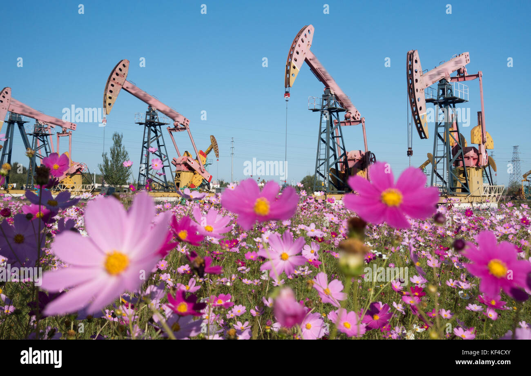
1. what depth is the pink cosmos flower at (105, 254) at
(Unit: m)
0.178 metres.
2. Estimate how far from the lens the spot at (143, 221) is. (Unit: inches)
About 6.8 inches from the camera.
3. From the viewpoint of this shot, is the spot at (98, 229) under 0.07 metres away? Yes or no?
no
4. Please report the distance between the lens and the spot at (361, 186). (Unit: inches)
Around 8.3 inches.
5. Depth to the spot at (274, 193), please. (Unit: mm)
I'd say 230 millimetres.
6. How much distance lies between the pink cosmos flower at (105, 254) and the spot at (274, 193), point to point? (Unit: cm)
Approximately 10.7 centimetres.
